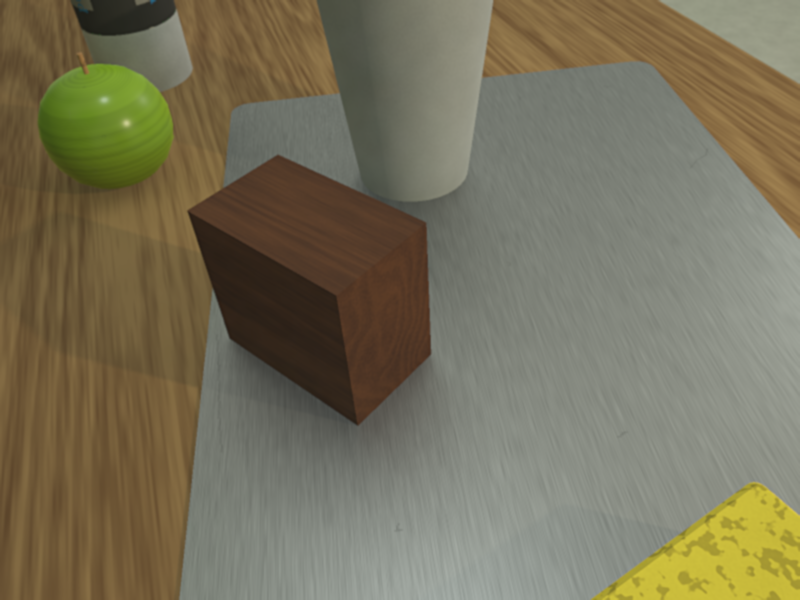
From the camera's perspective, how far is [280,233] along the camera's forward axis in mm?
233

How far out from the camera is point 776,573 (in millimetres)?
173

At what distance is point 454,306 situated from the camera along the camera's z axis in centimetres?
29.8

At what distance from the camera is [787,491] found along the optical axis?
228 mm

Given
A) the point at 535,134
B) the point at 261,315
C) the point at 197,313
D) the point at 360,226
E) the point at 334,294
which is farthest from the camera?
the point at 535,134

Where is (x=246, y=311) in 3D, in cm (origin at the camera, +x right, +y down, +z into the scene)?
(-5.7, 0.4, 26.2)

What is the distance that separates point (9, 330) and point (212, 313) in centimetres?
8.9

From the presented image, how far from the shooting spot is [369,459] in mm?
246

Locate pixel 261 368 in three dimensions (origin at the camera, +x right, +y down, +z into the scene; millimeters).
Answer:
(-55, 27, 279)

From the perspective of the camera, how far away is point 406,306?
0.246 meters

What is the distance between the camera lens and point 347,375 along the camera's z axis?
0.237 m

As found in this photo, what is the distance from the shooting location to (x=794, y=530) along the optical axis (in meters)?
0.181

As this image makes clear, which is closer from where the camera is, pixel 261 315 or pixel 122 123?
pixel 261 315

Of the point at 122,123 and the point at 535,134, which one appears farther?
the point at 535,134

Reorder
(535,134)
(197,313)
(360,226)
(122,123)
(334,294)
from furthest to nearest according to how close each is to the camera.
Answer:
(535,134), (122,123), (197,313), (360,226), (334,294)

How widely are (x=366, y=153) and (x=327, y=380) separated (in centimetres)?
13.5

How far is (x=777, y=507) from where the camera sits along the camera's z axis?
0.185 meters

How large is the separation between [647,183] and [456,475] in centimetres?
19.5

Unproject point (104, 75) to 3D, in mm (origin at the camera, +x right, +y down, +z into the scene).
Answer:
(-145, -110, 344)

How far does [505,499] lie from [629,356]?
0.265 feet

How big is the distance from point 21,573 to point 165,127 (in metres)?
0.223

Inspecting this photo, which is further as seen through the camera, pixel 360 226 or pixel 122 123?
pixel 122 123
